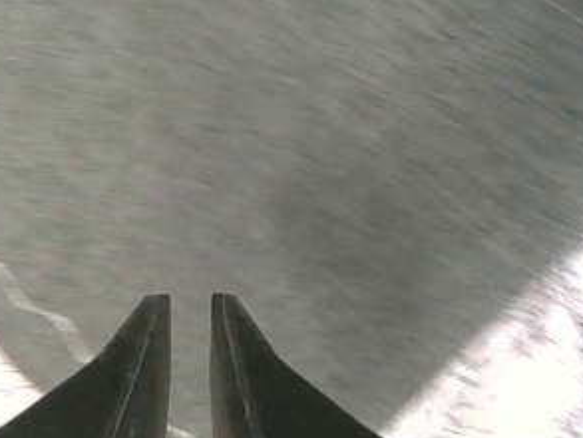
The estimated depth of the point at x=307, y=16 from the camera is 0.17 m.
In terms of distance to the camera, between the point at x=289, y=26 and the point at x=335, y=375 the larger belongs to the point at x=335, y=375.
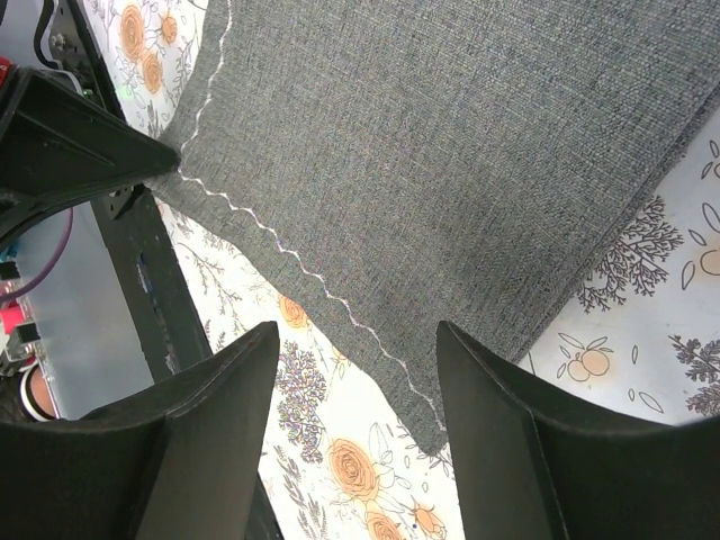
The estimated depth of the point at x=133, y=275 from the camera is 0.42 m.
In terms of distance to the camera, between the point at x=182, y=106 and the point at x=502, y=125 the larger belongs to the point at x=182, y=106.
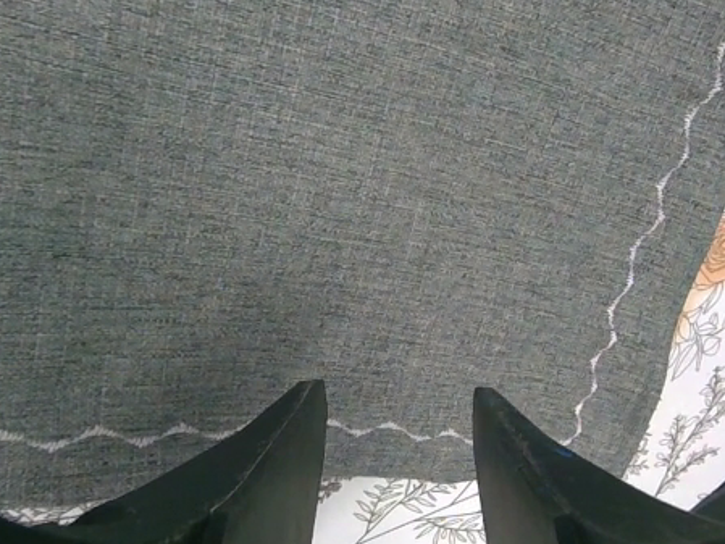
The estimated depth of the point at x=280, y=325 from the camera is 0.19 m.
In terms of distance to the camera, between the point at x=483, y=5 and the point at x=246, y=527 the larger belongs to the point at x=483, y=5.
